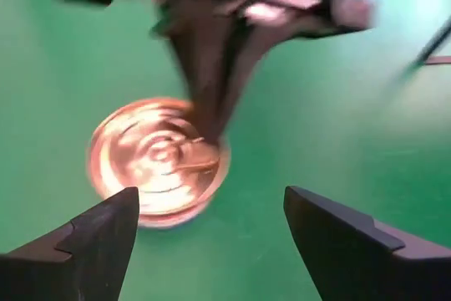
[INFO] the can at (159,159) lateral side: left
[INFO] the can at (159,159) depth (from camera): 19 cm
